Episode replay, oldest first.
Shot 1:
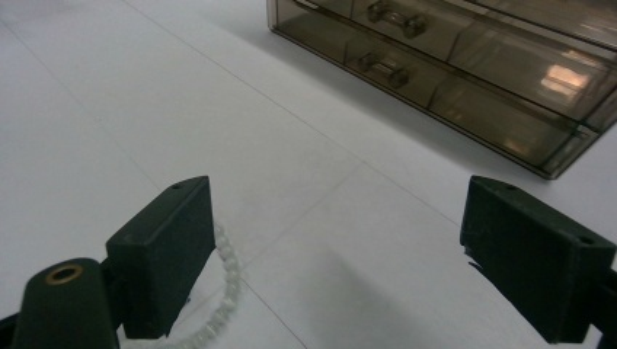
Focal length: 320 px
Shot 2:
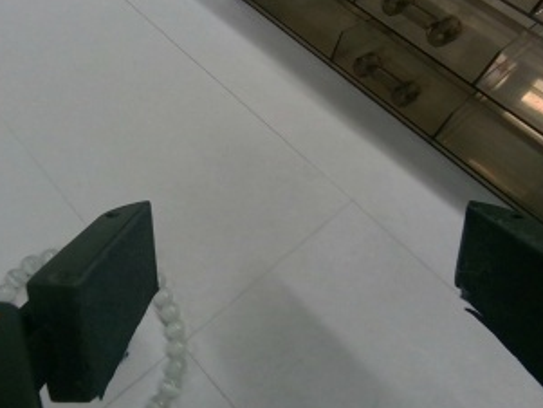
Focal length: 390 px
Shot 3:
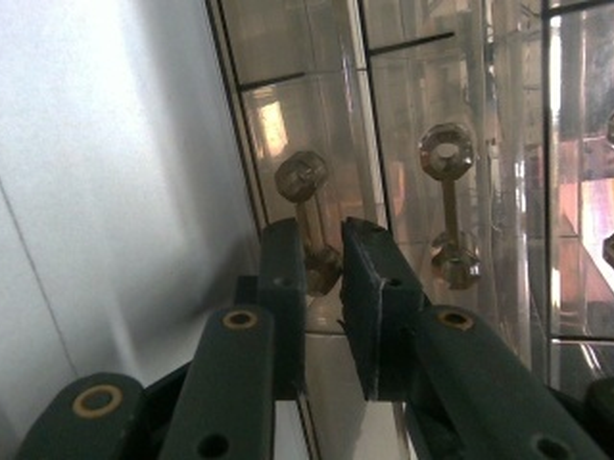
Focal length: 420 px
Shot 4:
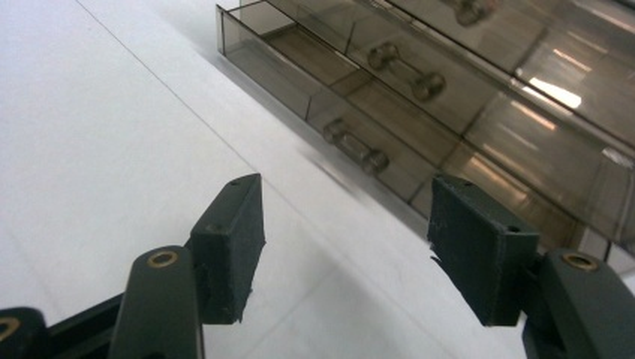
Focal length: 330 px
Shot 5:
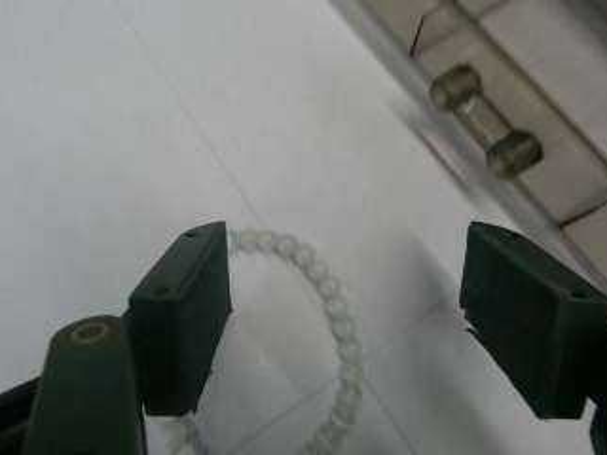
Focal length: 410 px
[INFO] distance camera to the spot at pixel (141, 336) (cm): 7
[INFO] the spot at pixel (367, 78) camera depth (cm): 14
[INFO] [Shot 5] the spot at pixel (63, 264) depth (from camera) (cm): 12
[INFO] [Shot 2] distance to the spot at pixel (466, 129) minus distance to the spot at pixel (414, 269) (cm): 3
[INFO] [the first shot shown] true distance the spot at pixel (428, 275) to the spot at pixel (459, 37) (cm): 13
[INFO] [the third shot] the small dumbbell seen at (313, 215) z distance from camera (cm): 9
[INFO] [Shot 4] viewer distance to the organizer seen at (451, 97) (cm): 14
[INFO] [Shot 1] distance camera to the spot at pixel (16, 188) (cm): 16
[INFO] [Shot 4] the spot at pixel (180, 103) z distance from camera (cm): 18
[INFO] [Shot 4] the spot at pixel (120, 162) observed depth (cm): 15
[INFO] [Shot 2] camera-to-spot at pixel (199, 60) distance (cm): 20
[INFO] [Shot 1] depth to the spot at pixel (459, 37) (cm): 17
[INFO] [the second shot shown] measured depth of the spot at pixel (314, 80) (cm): 21
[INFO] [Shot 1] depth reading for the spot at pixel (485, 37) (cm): 16
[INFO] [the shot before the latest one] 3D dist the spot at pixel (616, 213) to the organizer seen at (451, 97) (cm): 7
